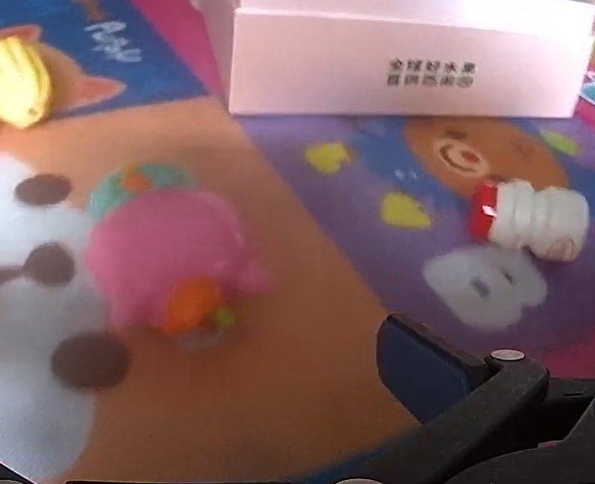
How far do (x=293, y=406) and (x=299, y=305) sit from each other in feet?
0.12

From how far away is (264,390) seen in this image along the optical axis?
16.3 centimetres

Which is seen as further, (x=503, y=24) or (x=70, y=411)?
(x=503, y=24)

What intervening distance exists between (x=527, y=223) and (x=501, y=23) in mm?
114

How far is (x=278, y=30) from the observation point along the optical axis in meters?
0.25

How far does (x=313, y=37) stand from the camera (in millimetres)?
253

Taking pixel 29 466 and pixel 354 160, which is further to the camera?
pixel 354 160

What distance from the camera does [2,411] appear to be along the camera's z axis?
0.14 meters

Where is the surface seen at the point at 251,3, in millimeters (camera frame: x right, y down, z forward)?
(-17, -98, 239)

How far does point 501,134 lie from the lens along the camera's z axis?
0.29 m

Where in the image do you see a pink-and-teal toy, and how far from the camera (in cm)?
(171, 236), 15.8 cm

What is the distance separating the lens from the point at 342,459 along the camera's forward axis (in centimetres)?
14.9

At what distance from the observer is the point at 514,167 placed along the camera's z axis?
26.9cm

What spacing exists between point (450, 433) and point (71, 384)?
11.0 centimetres

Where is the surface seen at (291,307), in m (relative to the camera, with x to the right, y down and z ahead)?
(-0.001, 0.020, 0.188)

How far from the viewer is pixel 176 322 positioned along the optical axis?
154 millimetres

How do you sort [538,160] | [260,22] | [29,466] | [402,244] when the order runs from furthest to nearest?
[538,160] → [260,22] → [402,244] → [29,466]

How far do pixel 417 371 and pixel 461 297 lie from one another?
0.275 feet

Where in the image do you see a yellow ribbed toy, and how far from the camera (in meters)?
(16, 81), 0.228 meters
